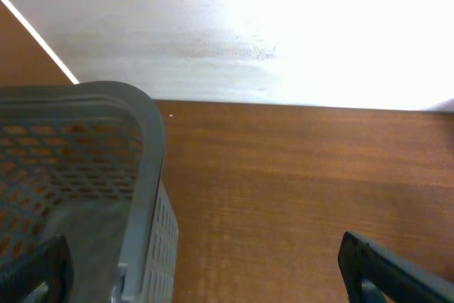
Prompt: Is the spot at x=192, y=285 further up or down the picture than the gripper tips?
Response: down

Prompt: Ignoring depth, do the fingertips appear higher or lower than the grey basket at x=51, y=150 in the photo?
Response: lower

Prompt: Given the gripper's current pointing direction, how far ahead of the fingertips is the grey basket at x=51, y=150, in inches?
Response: approximately 9.6 inches

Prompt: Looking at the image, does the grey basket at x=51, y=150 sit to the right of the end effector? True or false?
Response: false

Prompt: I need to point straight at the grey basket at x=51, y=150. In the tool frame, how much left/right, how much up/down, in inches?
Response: left by 7.9 inches, down by 3.1 inches

